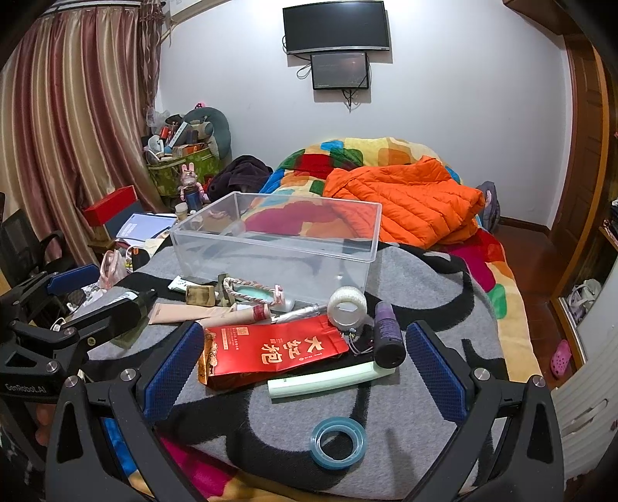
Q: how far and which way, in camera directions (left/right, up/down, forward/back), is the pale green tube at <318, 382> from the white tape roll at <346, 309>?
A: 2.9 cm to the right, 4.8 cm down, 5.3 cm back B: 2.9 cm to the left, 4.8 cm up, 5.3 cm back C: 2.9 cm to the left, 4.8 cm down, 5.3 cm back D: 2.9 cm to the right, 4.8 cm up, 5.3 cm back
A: C
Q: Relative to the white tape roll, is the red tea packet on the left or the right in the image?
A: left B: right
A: A
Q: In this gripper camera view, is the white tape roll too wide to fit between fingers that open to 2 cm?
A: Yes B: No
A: A
